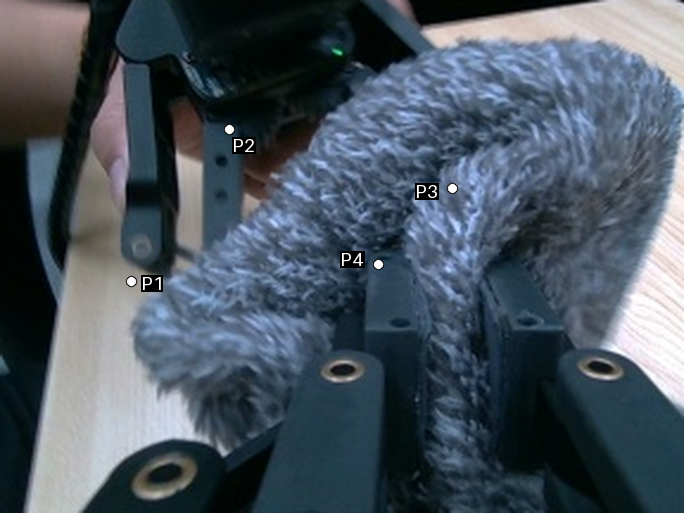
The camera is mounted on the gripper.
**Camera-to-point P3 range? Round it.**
The distance from the camera to point P3 comes out to 9cm.

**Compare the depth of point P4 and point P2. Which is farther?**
Of the pair point P4 and point P2, the one farther out is point P2.

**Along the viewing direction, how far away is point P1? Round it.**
The camera is separated from point P1 by 28cm.

